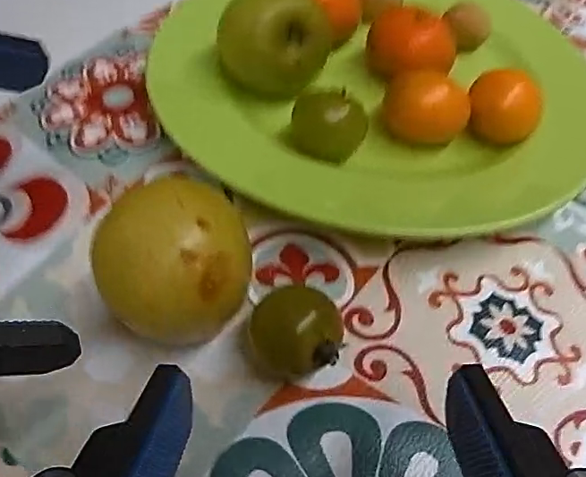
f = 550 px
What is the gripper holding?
Nothing
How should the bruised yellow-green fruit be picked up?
Grip it gently around its sides, avoiding pressure on the brown spots.
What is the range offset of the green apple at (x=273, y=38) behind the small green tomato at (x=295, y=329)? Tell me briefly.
Something like 5.8 cm.
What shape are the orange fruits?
They are round, like slightly flattened balls.
